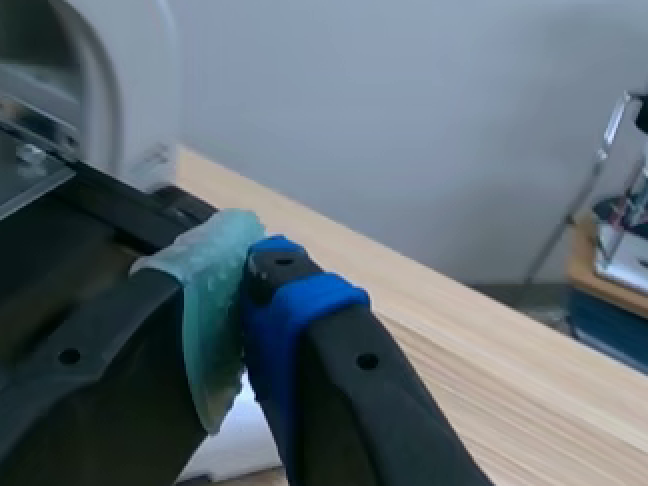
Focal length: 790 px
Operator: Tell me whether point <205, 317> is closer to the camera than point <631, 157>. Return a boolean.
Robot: True
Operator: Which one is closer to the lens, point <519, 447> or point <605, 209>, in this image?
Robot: Between point <605, 209> and point <519, 447>, the nearer to the camera turns out to be point <519, 447>.
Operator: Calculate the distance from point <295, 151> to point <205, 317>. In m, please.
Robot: Between point <295, 151> and point <205, 317>, the distance is 1.26 m.
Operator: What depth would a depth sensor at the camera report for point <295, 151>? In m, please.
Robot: Looking through the camera, point <295, 151> is about 1.35 m away.
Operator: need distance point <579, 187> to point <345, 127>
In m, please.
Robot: A string stretched from point <579, 187> to point <345, 127> would measure 0.52 m.
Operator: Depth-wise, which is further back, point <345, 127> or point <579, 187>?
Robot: Between point <345, 127> and point <579, 187>, the more distant from the lens is point <579, 187>.
